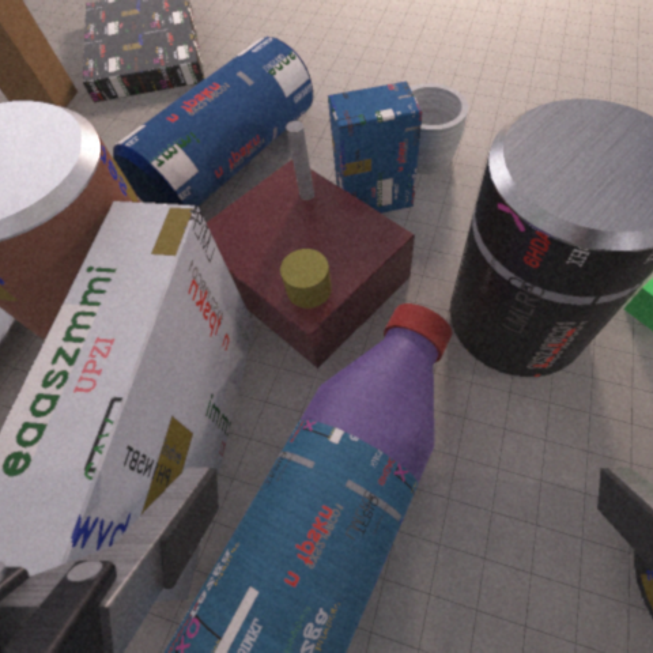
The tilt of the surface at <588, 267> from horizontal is 90 deg.
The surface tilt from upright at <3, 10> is 0 deg.
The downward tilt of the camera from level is 60 deg.
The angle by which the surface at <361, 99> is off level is 0 deg.
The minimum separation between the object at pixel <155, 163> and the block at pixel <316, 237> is 3 centimeters.
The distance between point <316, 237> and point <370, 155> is 6 centimeters.
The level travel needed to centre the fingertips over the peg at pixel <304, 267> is 11 centimeters.
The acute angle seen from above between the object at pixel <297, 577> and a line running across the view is 61 deg.
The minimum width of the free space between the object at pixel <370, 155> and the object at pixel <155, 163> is 5 centimeters.
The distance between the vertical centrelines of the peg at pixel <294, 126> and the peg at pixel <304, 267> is 6 centimeters.
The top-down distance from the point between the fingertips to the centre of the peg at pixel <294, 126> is 17 centimeters.
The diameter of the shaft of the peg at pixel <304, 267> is 2 centimeters.
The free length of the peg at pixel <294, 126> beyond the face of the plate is 4 centimeters.
